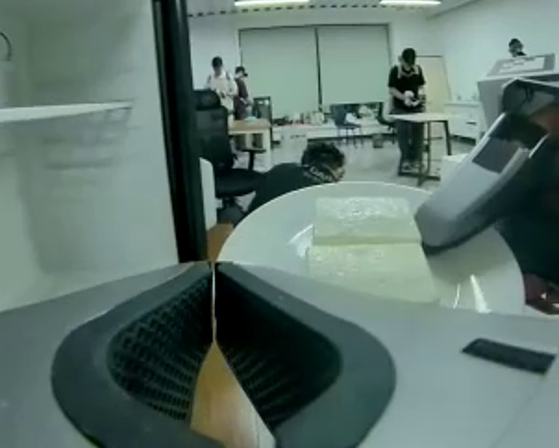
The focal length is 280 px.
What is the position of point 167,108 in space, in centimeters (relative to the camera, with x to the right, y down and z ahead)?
(-16.4, -16.6, 36.4)

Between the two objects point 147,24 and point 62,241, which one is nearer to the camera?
point 147,24

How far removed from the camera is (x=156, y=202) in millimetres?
406

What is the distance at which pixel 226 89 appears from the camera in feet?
13.063

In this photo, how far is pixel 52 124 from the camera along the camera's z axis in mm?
303

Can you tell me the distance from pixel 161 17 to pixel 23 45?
221mm

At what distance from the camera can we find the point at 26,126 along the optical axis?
0.287 meters

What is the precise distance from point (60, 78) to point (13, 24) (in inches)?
4.29

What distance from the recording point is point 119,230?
0.402m

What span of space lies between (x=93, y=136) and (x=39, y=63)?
14.4 centimetres

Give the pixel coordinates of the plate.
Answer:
[271,239]

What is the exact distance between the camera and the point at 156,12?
0.293 meters

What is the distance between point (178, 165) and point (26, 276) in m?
0.301

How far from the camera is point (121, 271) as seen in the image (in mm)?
428

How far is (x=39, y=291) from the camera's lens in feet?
1.153

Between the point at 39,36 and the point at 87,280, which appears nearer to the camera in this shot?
the point at 39,36

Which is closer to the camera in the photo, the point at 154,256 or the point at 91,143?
the point at 91,143

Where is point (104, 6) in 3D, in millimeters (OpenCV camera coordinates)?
(-238, -292, 254)
